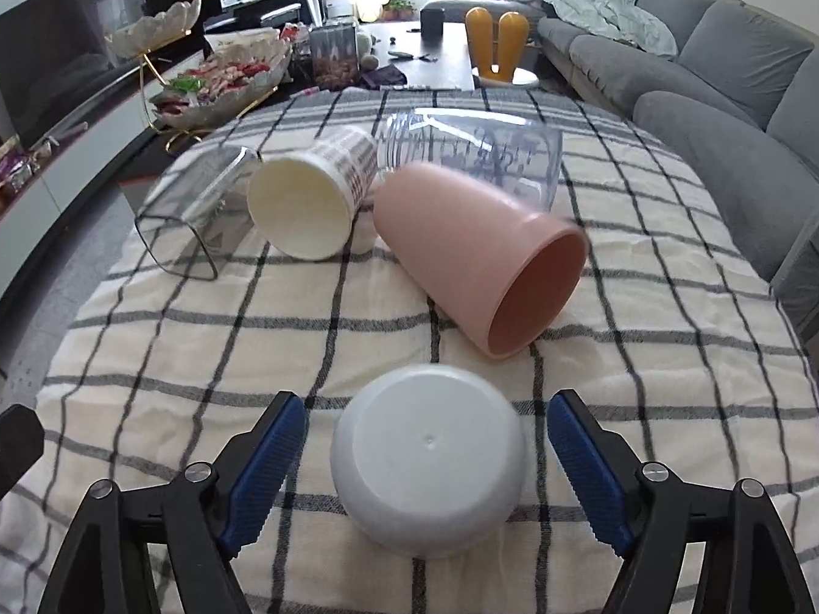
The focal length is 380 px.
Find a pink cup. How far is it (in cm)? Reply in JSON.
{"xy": [499, 264], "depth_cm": 14.7}
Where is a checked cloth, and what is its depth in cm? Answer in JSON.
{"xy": [675, 344], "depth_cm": 19.1}
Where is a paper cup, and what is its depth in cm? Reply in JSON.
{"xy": [306, 195], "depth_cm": 20.5}
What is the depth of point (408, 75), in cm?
72.3
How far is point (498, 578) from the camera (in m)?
0.120
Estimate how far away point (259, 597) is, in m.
0.110
